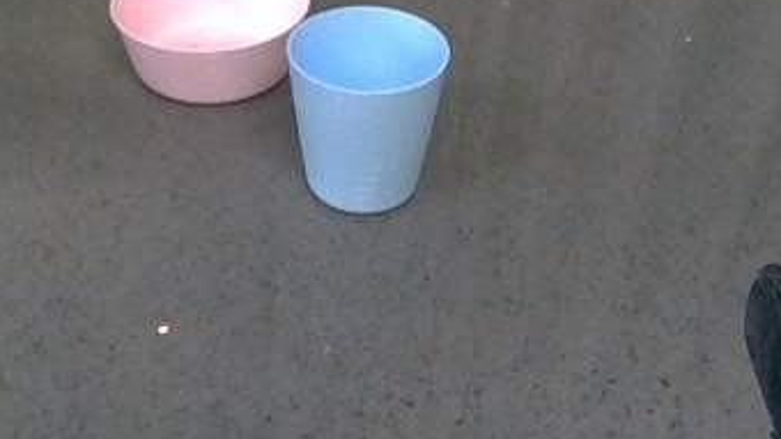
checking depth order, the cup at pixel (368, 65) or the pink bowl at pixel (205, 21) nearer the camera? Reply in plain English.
Of the two, the cup at pixel (368, 65) and the pink bowl at pixel (205, 21), the one nearest the camera is the cup.
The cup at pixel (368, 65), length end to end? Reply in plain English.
At its longest, the cup at pixel (368, 65) measures roughly 10.4 cm.
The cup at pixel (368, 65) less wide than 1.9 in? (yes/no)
No
